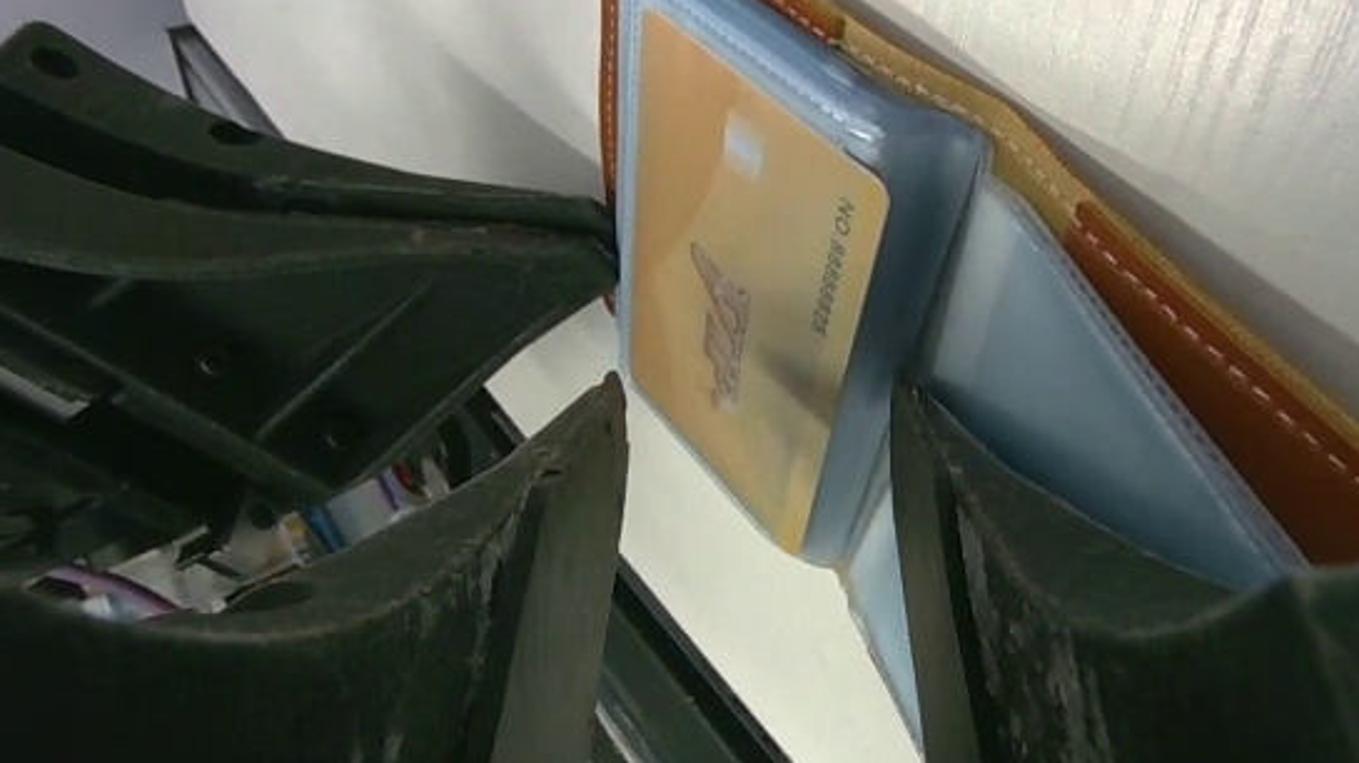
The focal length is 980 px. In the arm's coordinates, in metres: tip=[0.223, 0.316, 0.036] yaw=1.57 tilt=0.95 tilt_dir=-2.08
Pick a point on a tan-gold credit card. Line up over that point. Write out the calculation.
Tan-gold credit card: pixel (759, 225)
Spot straight below the gripper: (799, 389)
Error right in the image ≈ -0.007 m
Error up in the image ≈ 0.026 m
Image right, in the arm's axes = (cos(yaw), sin(yaw)) = (cos(1.57), sin(1.57)) = (0.001, 1.000)
Image up, in the arm's axes = (-sin(yaw), cos(yaw)) = (-1.000, 0.001)
Move = error right * image right + error up * image up = -0.007 * (0.001, 1.000) + 0.026 * (-1.000, 0.001) = (-0.026, -0.007) m
Goal = tip + move = (0.223, 0.316) + (-0.026, -0.007) = (0.197, 0.309) m
Length of the move = sqrt((-0.026)^2 + (-0.007)^2) = 0.027 m
Lined up before moving (within 0.02 m)? 0.027 >= 0.02, so no
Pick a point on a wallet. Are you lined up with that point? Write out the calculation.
Wallet: pixel (1008, 297)
Spot straight below the gripper: (799, 389)
Error right in the image ≈ 0.034 m
Error up in the image ≈ 0.028 m
Image right, in the arm's axes = (cos(yaw), sin(yaw)) = (cos(1.57), sin(1.57)) = (0.001, 1.000)
Image up, in the arm's axes = (-sin(yaw), cos(yaw)) = (-1.000, 0.001)
Move = error right * image right + error up * image up = 0.034 * (0.001, 1.000) + 0.028 * (-1.000, 0.001) = (-0.028, 0.034) m
Goal = tip + move = (0.223, 0.316) + (-0.028, 0.034) = (0.195, 0.350) m
Length of the move = sqrt((-0.028)^2 + 0.034^2) = 0.044 m
Lined up (within 0.02 m)? 0.044 >= 0.02, so no
